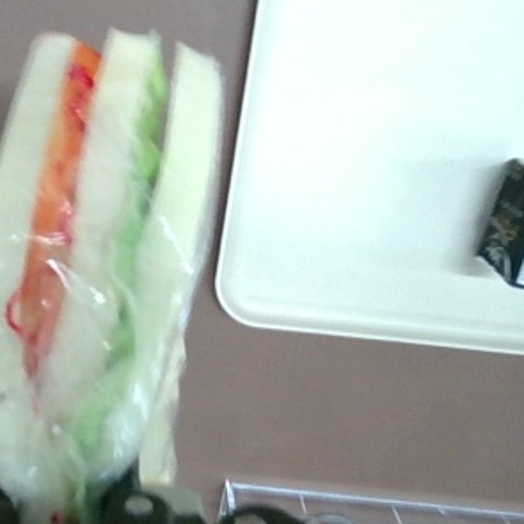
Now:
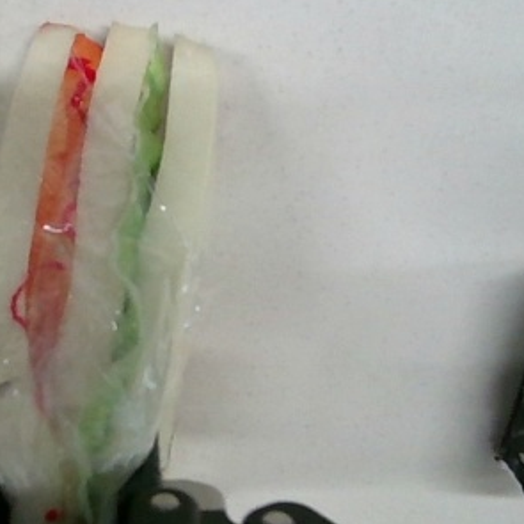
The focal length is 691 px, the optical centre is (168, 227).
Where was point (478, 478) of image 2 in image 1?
[467, 266]
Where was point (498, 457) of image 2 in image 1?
[477, 254]
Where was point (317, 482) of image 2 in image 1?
[391, 263]
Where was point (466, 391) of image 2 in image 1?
[464, 221]
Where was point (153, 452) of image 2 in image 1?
on the gripper
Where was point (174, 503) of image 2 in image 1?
on the gripper
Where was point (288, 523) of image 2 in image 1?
on the gripper
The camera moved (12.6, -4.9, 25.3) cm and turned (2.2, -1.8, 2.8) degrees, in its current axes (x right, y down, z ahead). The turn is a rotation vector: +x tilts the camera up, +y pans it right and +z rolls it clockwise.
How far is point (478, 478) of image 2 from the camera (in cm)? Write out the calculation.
Same point in image 1: (467, 266)
Lens distortion: small
Corrected for the turn = (467, 266) rotated by (-2.2, 1.8, -2.8) degrees = (496, 278)
Shift in y = 278 - 478 = -200 px
Pixels from centre = 278 - 227 = 51 px
Depth = (focal length · move down - pixels from centre · move ahead) / shift = (691 · (-4.9) - 51 · 25.3) / (-200) = (-3385.9 - 1290.3) / (-200) = -4676.2 / (-200) = 23.4 cm
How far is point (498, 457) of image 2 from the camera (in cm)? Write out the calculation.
Same point in image 1: (477, 254)
Lens distortion: small
Corrected for the turn = (477, 254) rotated by (-2.2, 1.8, -2.8) degrees = (506, 265)
Shift in y = 265 - 457 = -192 px
Pixels from centre = 265 - 227 = 38 px
Depth = (focal length · move down - pixels from centre · move ahead) / shift = (691 · (-4.9) - 38 · 25.3) / (-192) = (-3385.9 - 961.4) / (-192) = -4347.3 / (-192) = 22.6 cm
